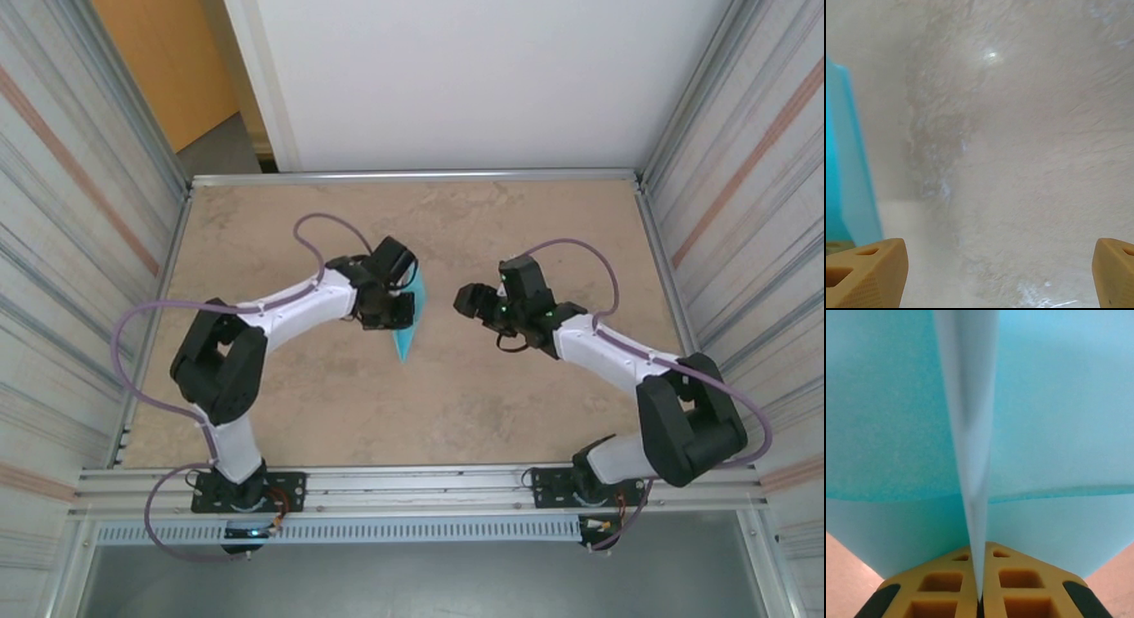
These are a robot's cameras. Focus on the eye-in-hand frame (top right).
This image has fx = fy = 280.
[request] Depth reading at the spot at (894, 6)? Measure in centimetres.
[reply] 31.3 cm
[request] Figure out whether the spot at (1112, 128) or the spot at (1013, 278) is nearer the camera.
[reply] The spot at (1112, 128)
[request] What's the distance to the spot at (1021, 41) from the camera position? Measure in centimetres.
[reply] 20.0 cm
